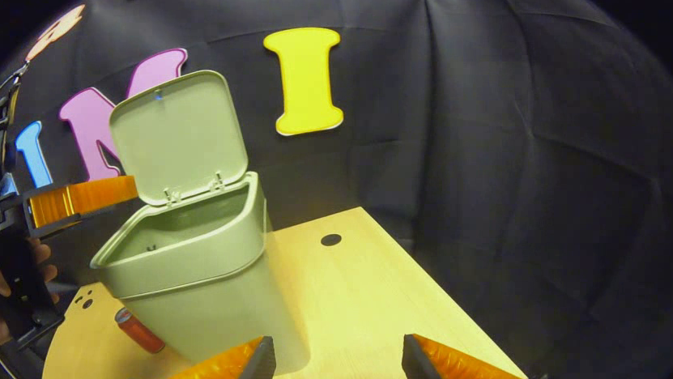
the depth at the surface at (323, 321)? Approximately 0.405 m
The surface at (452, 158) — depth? Approximately 0.641 m
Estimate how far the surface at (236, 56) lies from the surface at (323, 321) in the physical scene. Approximately 0.628 m
